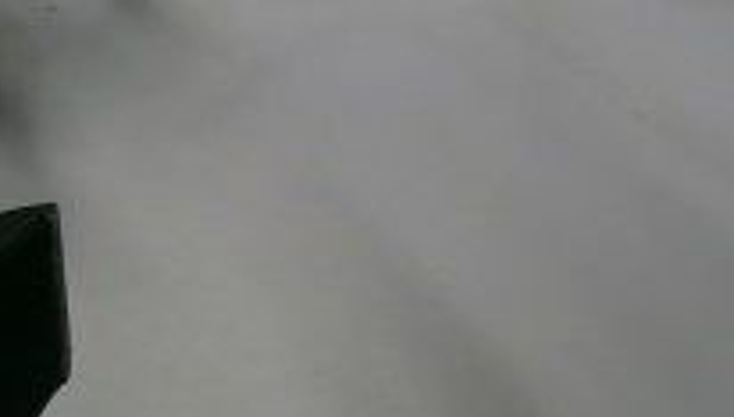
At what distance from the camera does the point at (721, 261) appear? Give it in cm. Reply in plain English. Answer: Somewhere near 21.1 cm.
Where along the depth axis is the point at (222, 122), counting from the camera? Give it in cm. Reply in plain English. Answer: I'd estimate 28.6 cm.
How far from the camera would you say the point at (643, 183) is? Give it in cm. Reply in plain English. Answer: The camera is 23.0 cm from the point at (643, 183).
